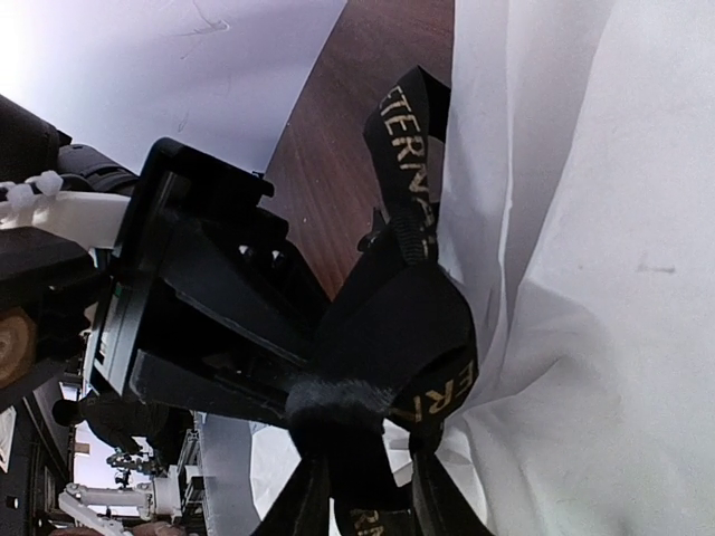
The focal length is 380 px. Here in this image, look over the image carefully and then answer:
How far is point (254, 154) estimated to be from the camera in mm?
586

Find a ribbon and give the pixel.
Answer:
(407,324)

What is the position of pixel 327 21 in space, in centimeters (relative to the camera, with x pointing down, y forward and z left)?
(-33.2, 44.1, 4.8)

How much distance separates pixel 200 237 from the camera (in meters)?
0.10

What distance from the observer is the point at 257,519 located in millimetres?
366

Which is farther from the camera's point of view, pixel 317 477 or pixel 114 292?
pixel 114 292

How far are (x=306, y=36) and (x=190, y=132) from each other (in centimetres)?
23.5

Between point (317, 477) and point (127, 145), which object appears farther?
point (127, 145)

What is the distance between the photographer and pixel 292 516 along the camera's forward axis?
0.204 ft

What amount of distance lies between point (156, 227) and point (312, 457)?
0.268ft

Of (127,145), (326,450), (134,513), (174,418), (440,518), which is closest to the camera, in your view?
(440,518)

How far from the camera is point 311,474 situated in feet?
0.26

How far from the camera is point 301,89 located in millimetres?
511

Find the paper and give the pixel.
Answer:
(582,257)

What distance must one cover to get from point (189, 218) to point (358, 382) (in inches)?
2.66

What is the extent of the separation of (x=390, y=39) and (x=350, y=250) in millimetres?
188

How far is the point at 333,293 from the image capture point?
0.30 m

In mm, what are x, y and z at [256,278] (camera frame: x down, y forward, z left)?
(4, 104, 30)

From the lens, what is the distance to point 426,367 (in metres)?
0.08
